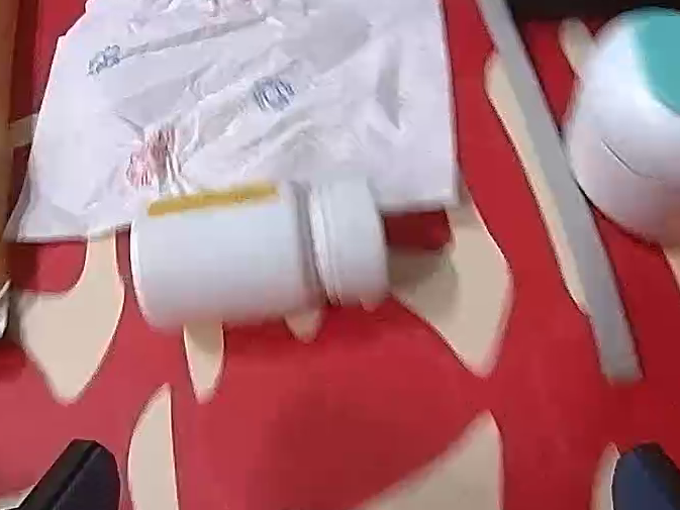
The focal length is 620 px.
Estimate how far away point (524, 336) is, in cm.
16.6
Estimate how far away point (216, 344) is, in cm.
16.9
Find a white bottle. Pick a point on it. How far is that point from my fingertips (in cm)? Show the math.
Where the fingertips would meet: at (370, 442), depth ≈ 12.9 cm
White bottle: at (277, 247), depth ≈ 14.7 cm
Ahead = object depth - fingertip depth = 14.7 - 12.9 = 1.8 cm
Right of the fingertips ≈ -2.2 cm
Down from the fingertips ≈ -4.2 cm
Distance = √(ahead² + right² + down²) = √(1.8² + (-2.2)² + (-4.2)²) = 5.1 cm
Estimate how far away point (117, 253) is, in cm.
18.3
